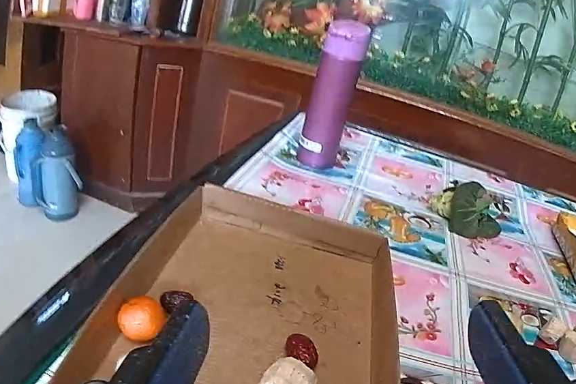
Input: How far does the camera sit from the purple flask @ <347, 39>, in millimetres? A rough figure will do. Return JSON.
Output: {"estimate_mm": 565}
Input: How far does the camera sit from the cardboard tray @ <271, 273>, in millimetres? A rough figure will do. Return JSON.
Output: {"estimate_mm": 389}
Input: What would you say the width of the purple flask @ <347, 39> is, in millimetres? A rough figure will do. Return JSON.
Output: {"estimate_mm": 61}
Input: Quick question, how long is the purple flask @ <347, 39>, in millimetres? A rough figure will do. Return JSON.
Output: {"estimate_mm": 228}
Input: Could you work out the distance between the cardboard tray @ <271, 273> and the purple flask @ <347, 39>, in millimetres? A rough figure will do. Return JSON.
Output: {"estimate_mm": 349}
